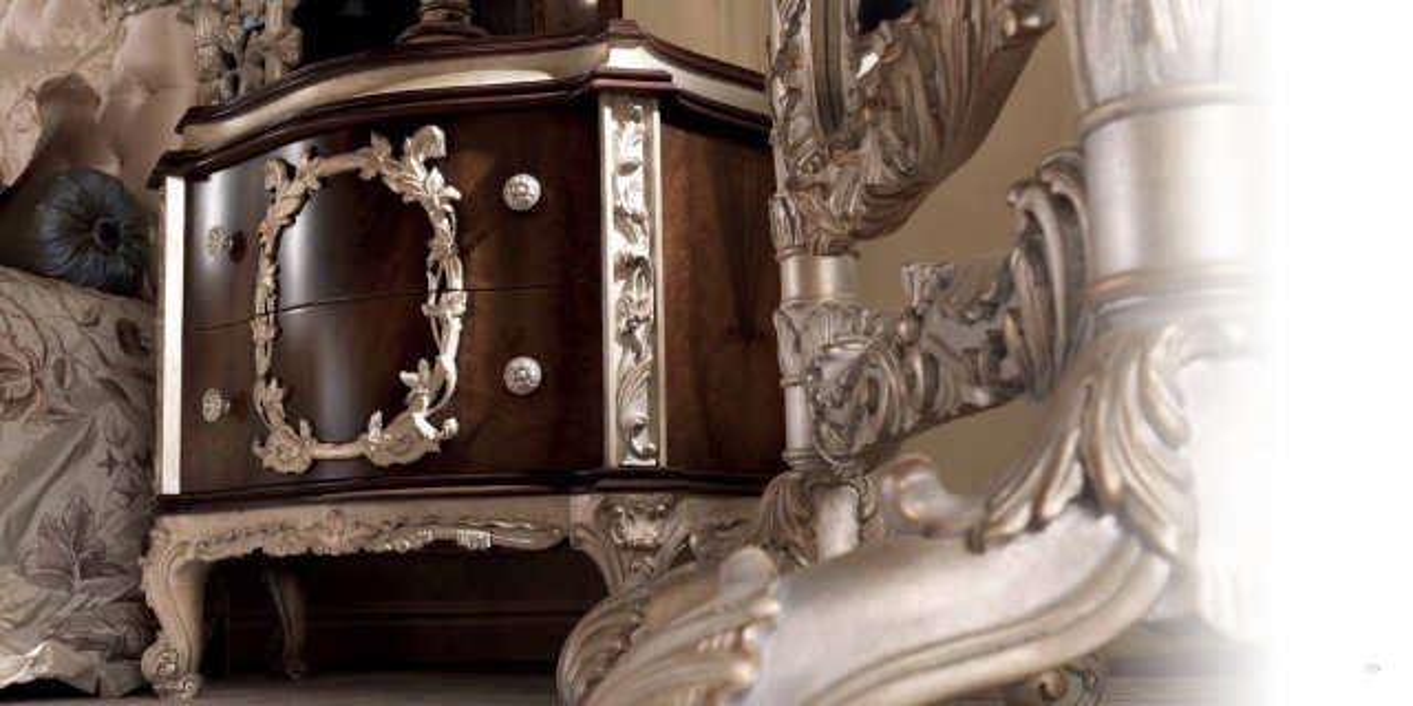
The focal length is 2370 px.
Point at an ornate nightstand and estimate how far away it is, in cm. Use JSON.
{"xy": [462, 314], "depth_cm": 270.5}
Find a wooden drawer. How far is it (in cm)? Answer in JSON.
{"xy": [394, 228], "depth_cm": 275.6}
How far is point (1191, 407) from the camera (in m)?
1.400
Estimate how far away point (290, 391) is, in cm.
280.3
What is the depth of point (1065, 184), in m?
1.461
